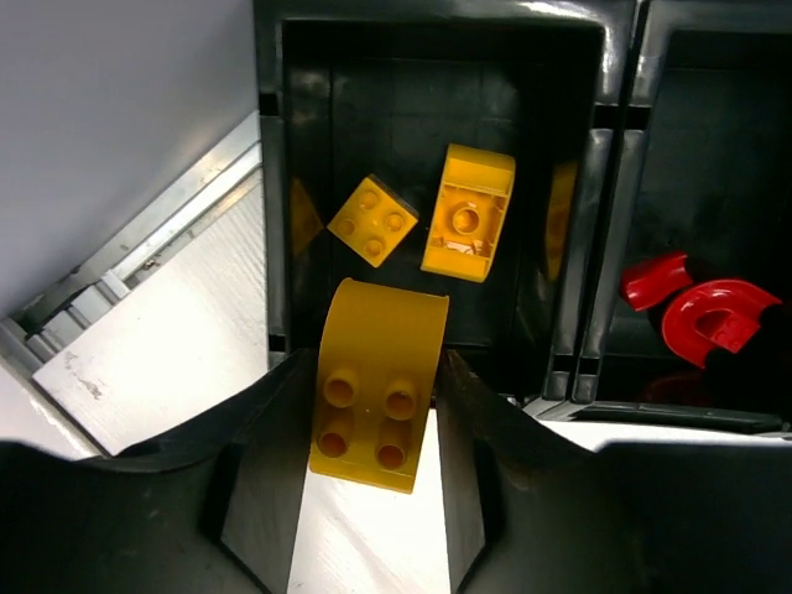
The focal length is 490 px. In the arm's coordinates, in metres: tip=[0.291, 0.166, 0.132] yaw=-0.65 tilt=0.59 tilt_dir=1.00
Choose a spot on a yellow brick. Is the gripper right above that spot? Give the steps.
Yellow brick: pixel (375, 219)
Spot straight below the gripper: (373, 359)
Error right in the image ≈ -0.008 m
Error up in the image ≈ 0.030 m
Image right, in the arm's axes = (cos(yaw), sin(yaw)) = (cos(-0.65), sin(-0.65)) = (0.796, -0.605)
Image up, in the arm's axes = (-sin(yaw), cos(yaw)) = (0.605, 0.796)
Move = error right * image right + error up * image up = -0.008 * (0.796, -0.605) + 0.030 * (0.605, 0.796) = (0.012, 0.029) m
New position = tip + move = (0.291, 0.166) + (0.012, 0.029) = (0.303, 0.195) m
Distance to move = sqrt(0.012^2 + 0.029^2) = 0.031 m
Lined up (within 0.02 m)? 0.031 >= 0.02, so no
